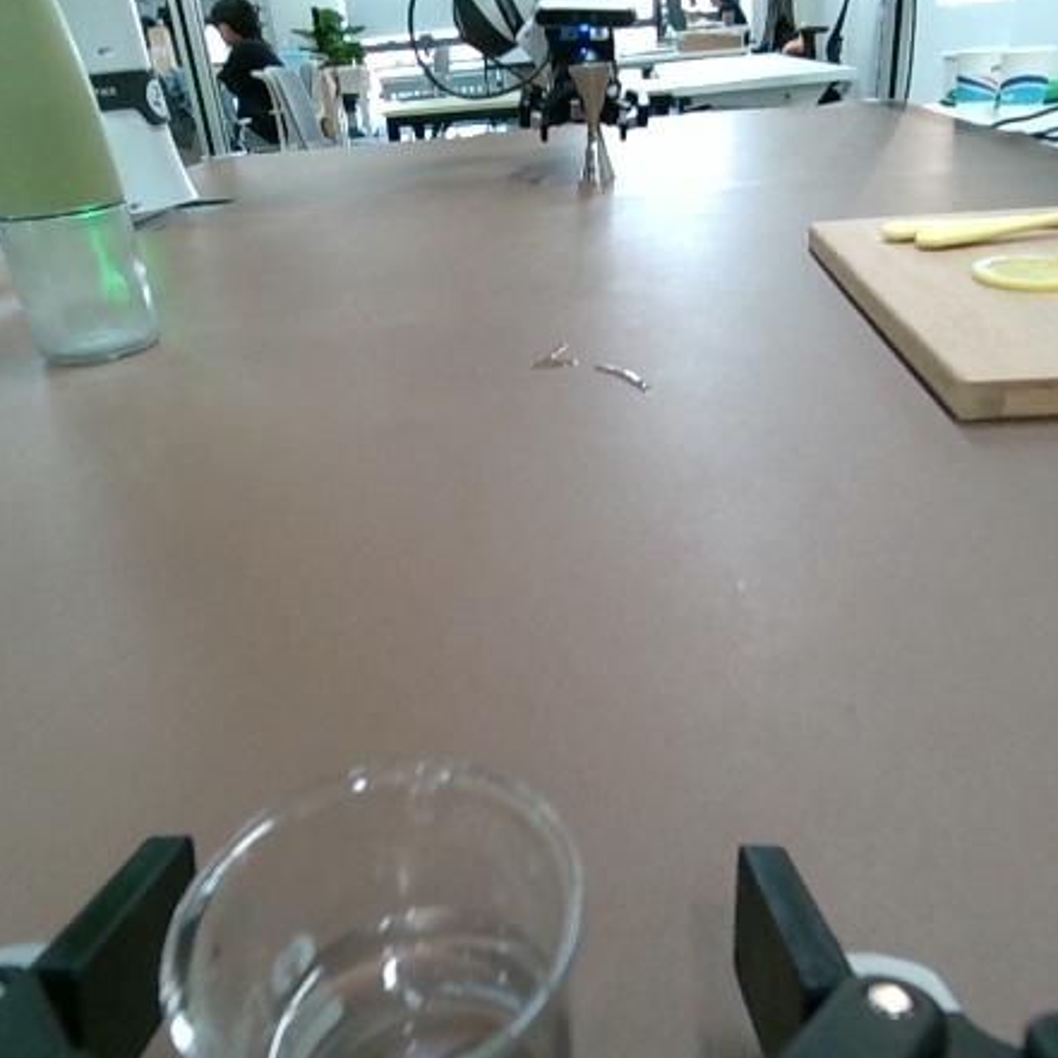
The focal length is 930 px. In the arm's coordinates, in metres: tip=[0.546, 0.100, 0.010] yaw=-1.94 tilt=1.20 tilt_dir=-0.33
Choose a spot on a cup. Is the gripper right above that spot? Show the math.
Cup: pixel (375, 953)
Going straight down, the gripper lands at: (484, 914)
Gap right in the image ≈ -0.019 m
Gap up in the image ≈ -0.006 m
Image right, in the arm's axes = (cos(yaw), sin(yaw)) = (cos(-1.94), sin(-1.94)) = (-0.361, -0.933)
Image up, in the arm's axes = (-sin(yaw), cos(yaw)) = (0.933, -0.361)
Move = gap right * image right + gap up * image up = -0.019 * (-0.361, -0.933) + (-0.006) * (0.933, -0.361) = (0.001, 0.020) m
New position = tip + move = (0.546, 0.100) + (0.001, 0.020) = (0.547, 0.120) m
Length of the move = sqrt(0.001^2 + 0.020^2) = 0.02002 m
Lined up (within 0.02 m)? 0.02002 >= 0.02, so no
